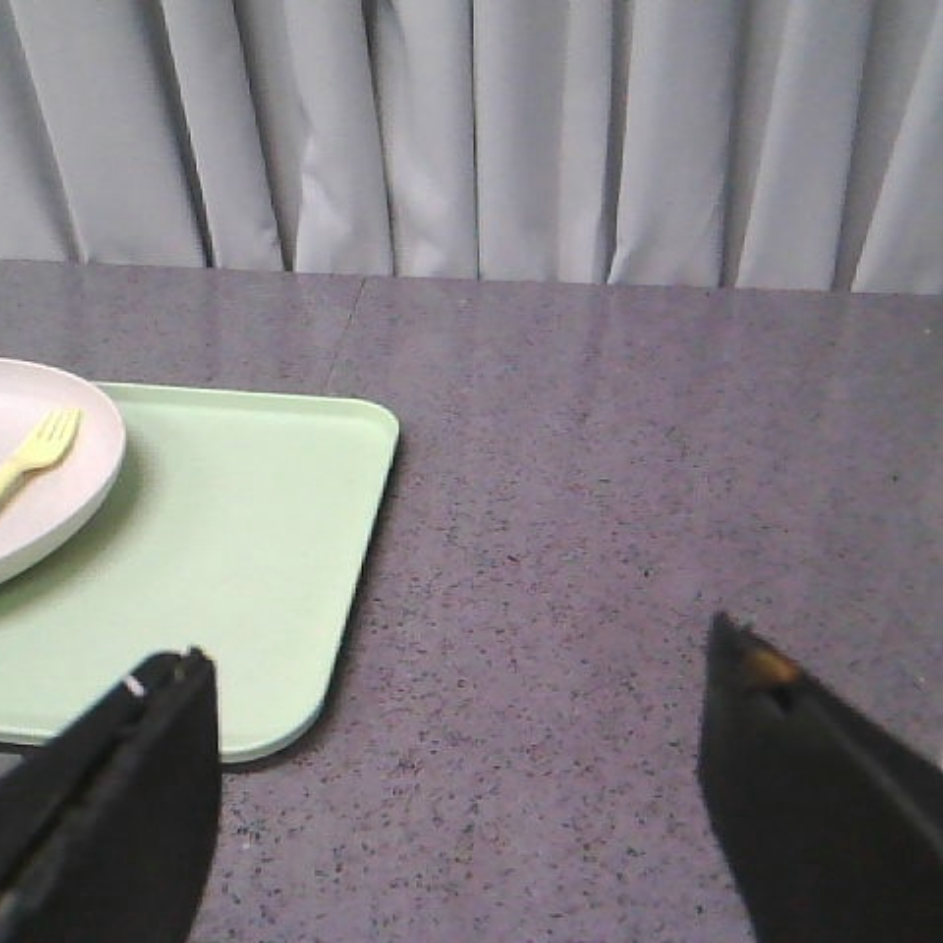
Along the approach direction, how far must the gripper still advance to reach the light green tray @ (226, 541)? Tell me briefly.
Close to 332 millimetres.
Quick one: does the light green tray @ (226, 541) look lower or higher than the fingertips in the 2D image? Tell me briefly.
In the 2D image, the light green tray @ (226, 541) appears higher than the fingertips.
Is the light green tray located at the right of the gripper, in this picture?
no
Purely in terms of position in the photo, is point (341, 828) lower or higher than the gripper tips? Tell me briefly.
In the photo, point (341, 828) appears lower than the gripper tips.
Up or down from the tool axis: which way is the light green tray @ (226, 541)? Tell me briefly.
It's down in the gripper's frame.
